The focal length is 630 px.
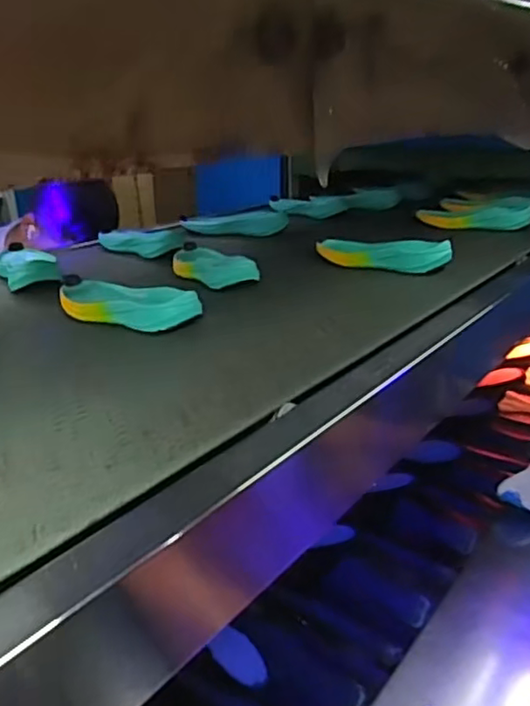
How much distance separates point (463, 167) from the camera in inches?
60.83

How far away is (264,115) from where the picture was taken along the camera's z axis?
7.44 inches

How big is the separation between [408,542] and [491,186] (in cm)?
92.2

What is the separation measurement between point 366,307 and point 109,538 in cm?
51.5

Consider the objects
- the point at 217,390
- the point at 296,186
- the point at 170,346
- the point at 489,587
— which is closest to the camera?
the point at 217,390

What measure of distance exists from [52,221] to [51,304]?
0.573 m

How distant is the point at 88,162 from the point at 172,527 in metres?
0.272

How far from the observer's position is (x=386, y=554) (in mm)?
1005

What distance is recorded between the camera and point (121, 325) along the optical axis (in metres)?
0.730

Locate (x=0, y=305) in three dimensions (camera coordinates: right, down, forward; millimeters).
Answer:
(-350, -62, 834)

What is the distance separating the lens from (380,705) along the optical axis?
0.752 m

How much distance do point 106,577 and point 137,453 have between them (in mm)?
141

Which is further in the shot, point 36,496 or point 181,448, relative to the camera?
point 181,448

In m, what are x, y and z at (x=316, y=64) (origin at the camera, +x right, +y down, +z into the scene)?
(0.016, -0.092, 0.201)

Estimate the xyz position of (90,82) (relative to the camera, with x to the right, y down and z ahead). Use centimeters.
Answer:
(-3.8, -5.9, 13.7)

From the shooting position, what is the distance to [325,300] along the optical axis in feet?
2.747

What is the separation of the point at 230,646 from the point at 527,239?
2.768 feet

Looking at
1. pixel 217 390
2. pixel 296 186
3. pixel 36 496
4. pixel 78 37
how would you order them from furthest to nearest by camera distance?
pixel 296 186
pixel 217 390
pixel 36 496
pixel 78 37

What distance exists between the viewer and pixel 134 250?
3.676 feet

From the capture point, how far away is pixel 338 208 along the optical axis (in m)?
1.451

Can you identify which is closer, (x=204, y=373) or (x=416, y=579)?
(x=204, y=373)

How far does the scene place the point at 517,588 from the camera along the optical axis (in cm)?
94.2

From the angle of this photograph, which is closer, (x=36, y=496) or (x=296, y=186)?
(x=36, y=496)
